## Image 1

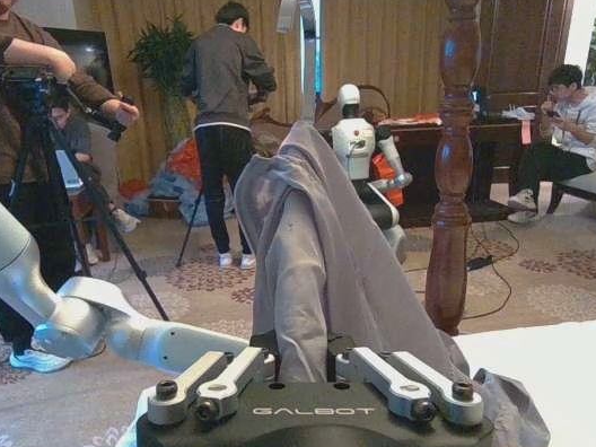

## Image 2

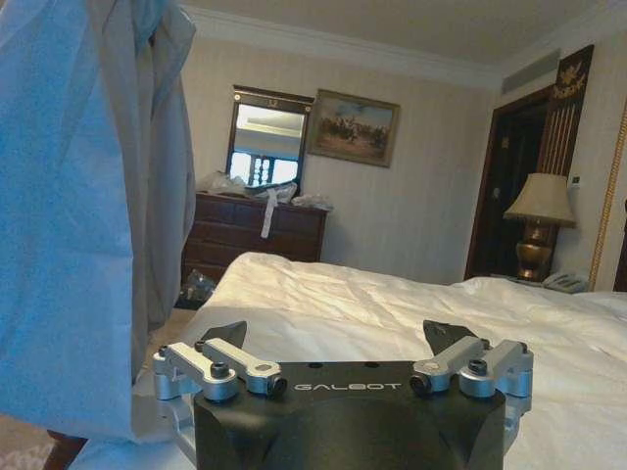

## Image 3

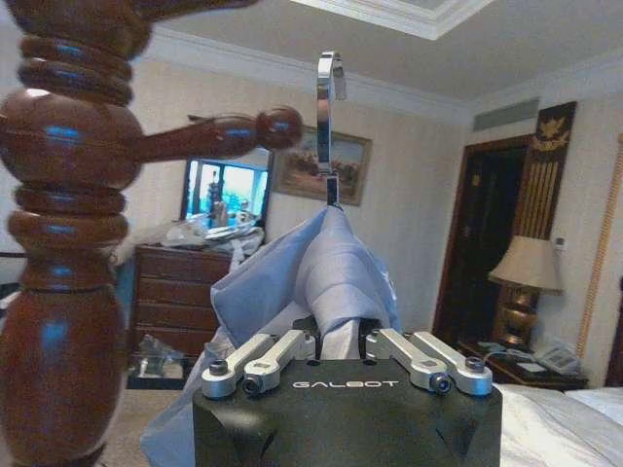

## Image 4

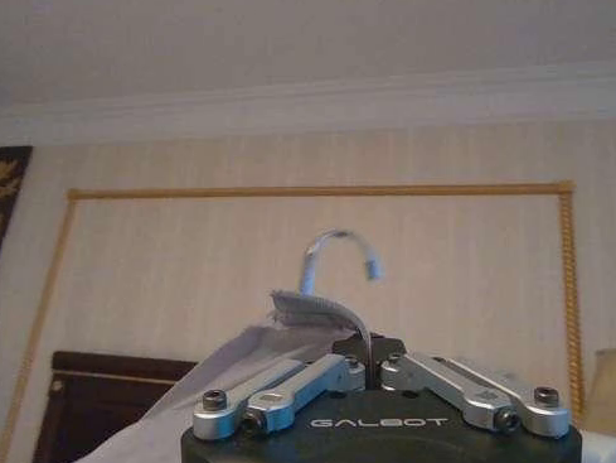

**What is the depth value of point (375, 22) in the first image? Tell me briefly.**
Maybe 5.0 meters.

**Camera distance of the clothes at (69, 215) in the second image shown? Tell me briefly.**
I'd say 0.4 meters.

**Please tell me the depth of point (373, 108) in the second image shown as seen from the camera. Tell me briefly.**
Somewhere near 3.7 meters.

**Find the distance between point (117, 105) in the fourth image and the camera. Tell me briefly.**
Estimated at 2.7 meters.

